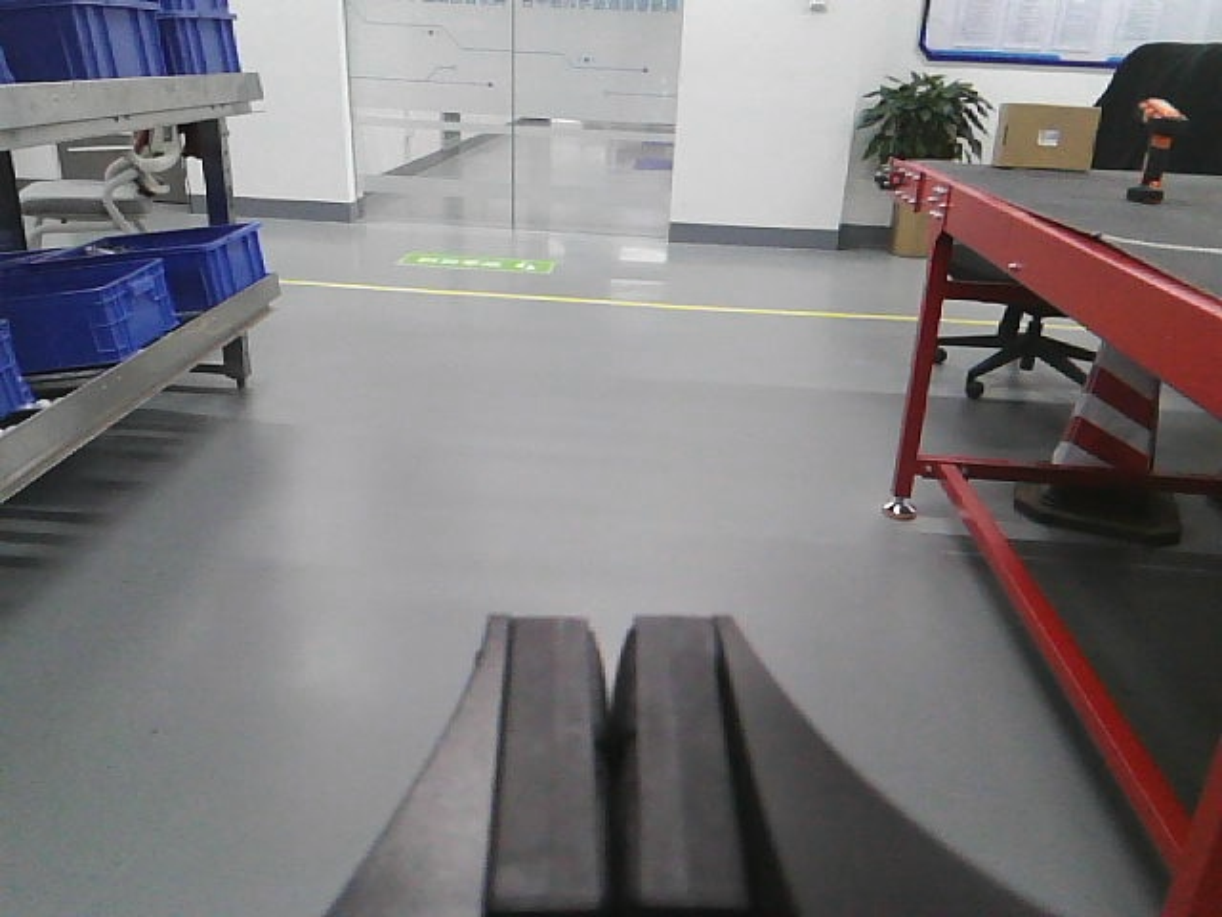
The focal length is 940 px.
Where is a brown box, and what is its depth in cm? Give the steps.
Pixel: (1037, 134)
Opposite edges: (998, 134), (1095, 138)
Apparent size = sqrt((1095 - 998)^2 + (138 - 134)^2) = 97 px
Actual size ≈ 24.1 cm
Distance = focal length * actual size / apparent size = 940 * 24.1 / 97 = 233.5 cm
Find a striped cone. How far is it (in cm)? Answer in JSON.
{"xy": [1114, 425], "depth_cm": 218.6}
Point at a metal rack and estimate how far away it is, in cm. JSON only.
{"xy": [41, 113], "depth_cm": 163.7}
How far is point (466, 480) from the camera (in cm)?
233.0
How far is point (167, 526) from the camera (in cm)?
206.2
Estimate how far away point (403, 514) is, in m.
2.148
